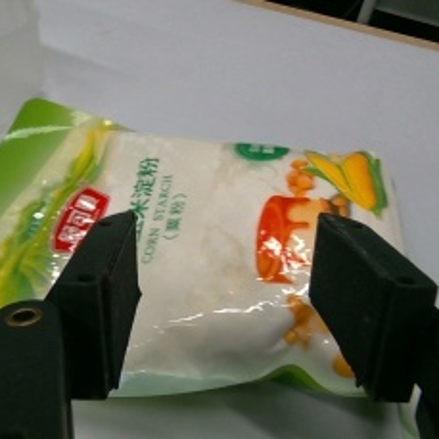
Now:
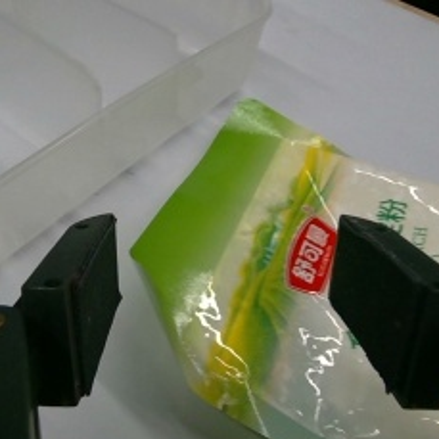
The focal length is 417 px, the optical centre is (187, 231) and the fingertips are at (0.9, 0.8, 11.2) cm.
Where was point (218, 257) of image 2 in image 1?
out of view
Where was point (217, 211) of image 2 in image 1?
out of view
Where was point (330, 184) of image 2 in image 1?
[104, 158]
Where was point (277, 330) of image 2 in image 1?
[34, 289]
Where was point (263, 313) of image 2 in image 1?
[22, 277]
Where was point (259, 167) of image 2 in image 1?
[43, 156]
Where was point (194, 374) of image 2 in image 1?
out of view
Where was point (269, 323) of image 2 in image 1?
[27, 284]
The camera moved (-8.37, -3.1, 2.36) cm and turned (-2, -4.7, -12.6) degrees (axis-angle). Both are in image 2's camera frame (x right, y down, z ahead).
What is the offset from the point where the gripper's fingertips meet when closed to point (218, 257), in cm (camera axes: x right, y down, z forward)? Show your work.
In image 1: out of view, so can't triangulate
Depth by eye ≈ 16.1 cm
Right of the camera = (x − centre x) × depth ÷ focal length = (218 − 187) × 16.1 ÷ 417 = 1.2 cm
Down from the camera = (y − centre y) × depth ÷ focal length = (257 − 231) × 16.1 ÷ 417 = 1.0 cm
From the fingertips = (right, down, depth) − fingertips = (1.2, 1.0, 16.1) − (0.9, 0.8, 11.2) = (0.3, 0.2, 4.9) cm
Between the fingers? no
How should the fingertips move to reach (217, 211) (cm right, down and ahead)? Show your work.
In image 1: out of view, so can't triangulate
Depth by eye ≈ 17.7 cm
Right of the camera = (x − centre x) × depth ÷ focal length = (217 − 187) × 17.7 ÷ 417 = 1.3 cm
Down from the camera = (y − centre y) × depth ÷ focal length = (211 − 231) × 17.7 ÷ 417 = -0.8 cm
From the fingertips = (right, down, depth) − fingertips = (1.3, -0.8, 17.7) − (0.9, 0.8, 11.2) = (0.4, -1.6, 6.5) cm
Between the fingers? no
